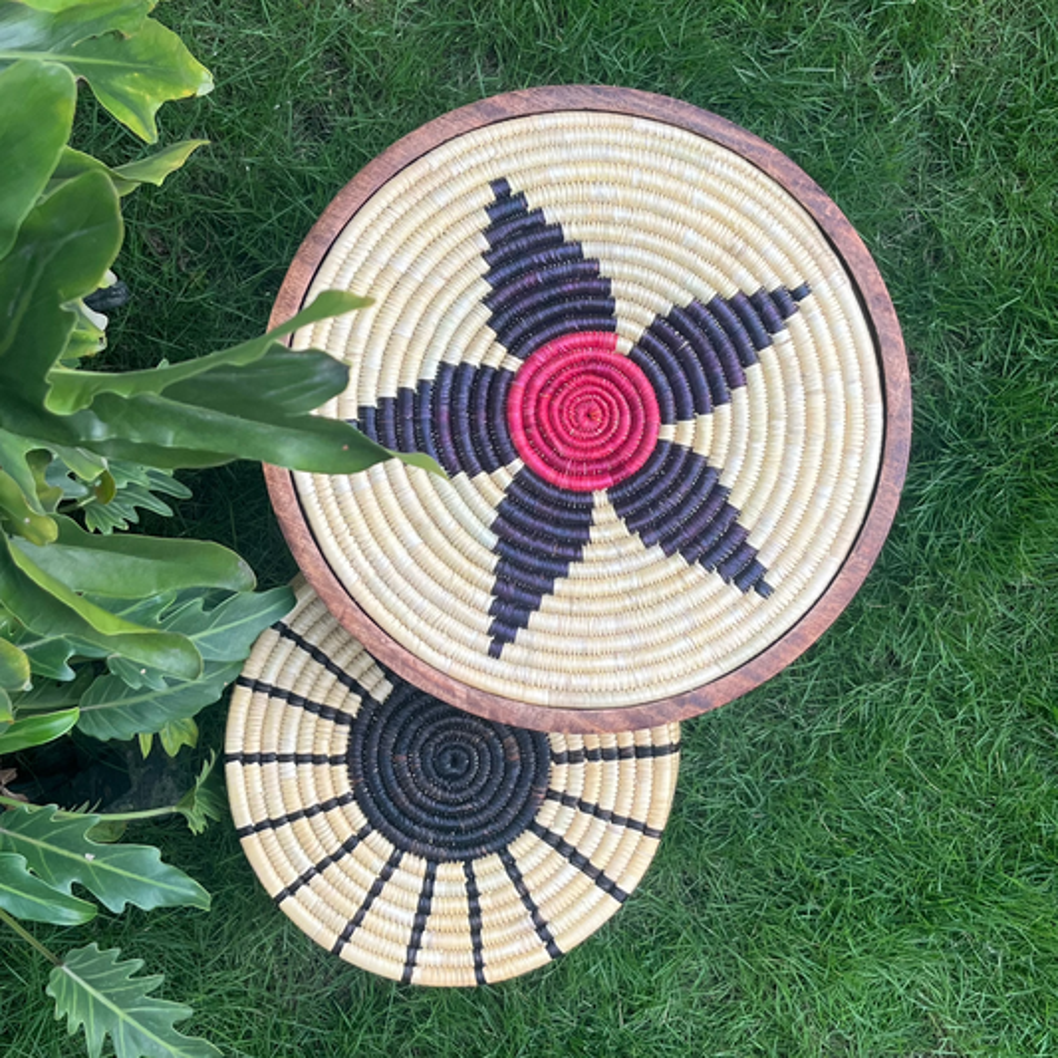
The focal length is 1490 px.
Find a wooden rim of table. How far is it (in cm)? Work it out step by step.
Position in the image: (872, 312)
Opposite edges: (610, 92), (616, 729)
Size in pixels = sqrt((616 - 610)**2 + (729 - 92)**2) = 637 px
Physical size ~ 50.4 cm
Depth = focal length * physical size / size in pixels = 1490 * 50.4 / 637 = 117.9 cm
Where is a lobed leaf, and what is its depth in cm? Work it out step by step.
Position in the image: (173, 374)
Opposite edges: (46, 401), (368, 302)
Size in pixels = sqrt((368 - 46)**2 + (401 - 302)**2) = 337 px
Physical size ~ 18.3 cm
Depth = focal length * physical size / size in pixels = 1490 * 18.3 / 337 = 80.9 cm
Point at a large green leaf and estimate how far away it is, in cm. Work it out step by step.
Position in the image: (231, 437)
Opposite edges: (72, 417), (433, 461)
Size in pixels = sqrt((433 - 72)**2 + (461 - 417)**2) = 364 px
Physical size ~ 20.0 cm
Depth = focal length * physical size / size in pixels = 1490 * 20.0 / 364 = 81.9 cm
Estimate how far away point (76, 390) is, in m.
0.825
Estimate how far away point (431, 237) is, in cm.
117.0
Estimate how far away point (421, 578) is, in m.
1.179
